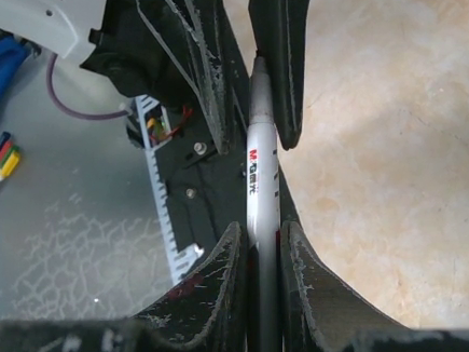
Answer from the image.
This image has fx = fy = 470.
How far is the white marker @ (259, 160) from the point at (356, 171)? 285 mm
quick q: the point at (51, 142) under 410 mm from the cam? nope
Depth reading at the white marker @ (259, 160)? 148 mm
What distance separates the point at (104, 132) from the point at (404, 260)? 426 mm
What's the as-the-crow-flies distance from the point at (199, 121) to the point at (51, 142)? 281 mm
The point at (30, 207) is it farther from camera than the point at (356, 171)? yep
